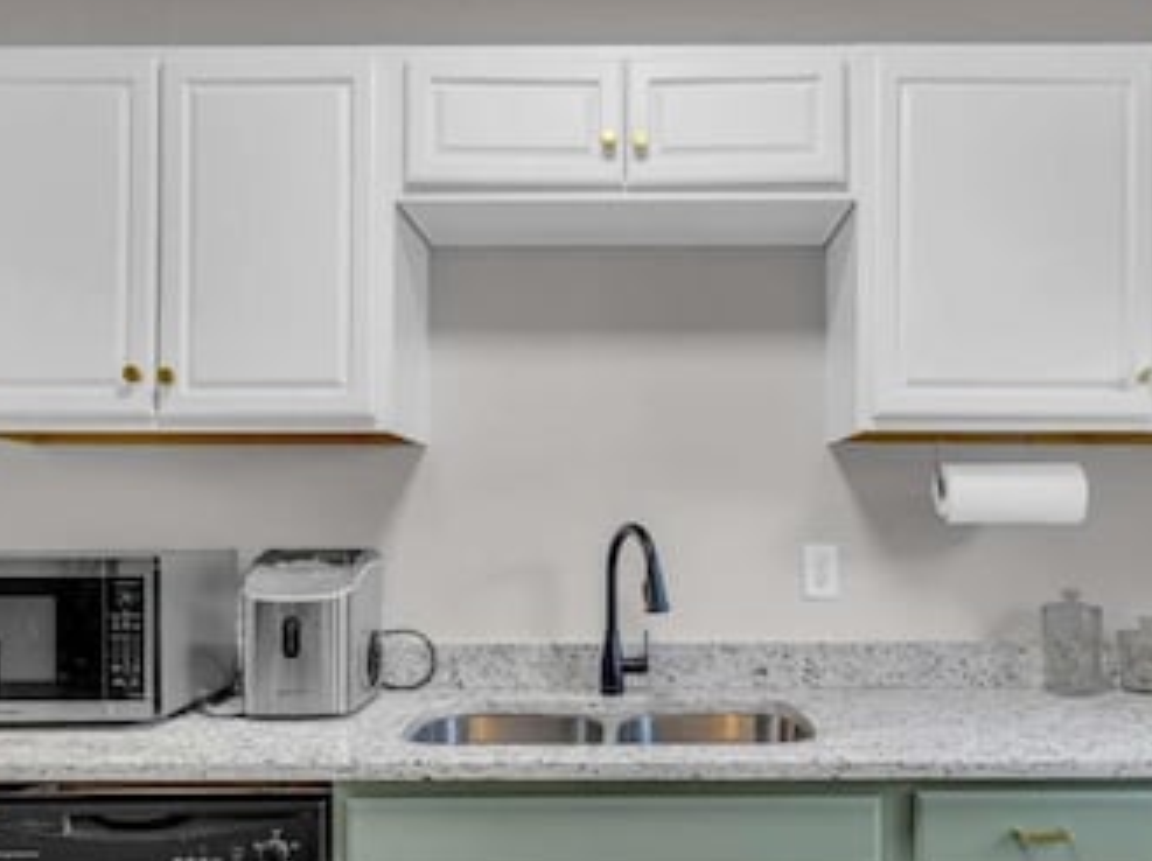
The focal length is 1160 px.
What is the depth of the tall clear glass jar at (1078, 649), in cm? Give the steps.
Edge pixels: (1070, 588), (1076, 696)
True size ≈ 22.2 cm
Apparent size = √((1076 − 1070)² + (696 − 588)²) = 108 px
Depth = focal length × true size ÷ apparent size = 1160 × 22.2 ÷ 108 = 238.4 cm
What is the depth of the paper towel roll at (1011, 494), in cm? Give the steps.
Edge pixels: (933, 494), (1090, 494)
True size ≈ 30.7 cm
Apparent size = 1090 − 933 = 157 px
Depth = focal length × true size ÷ apparent size = 1160 × 30.7 ÷ 157 = 226.8 cm
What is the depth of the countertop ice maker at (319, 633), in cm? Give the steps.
Edge pixels: (308, 549), (308, 719)
True size ≈ 31.2 cm
Apparent size = 719 − 549 = 170 px
Depth = focal length × true size ÷ apparent size = 1160 × 31.2 ÷ 170 = 212.9 cm
